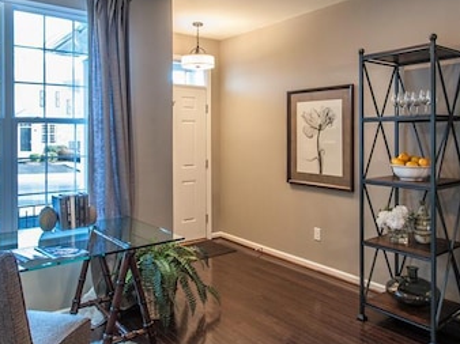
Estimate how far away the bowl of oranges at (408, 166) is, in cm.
300.7
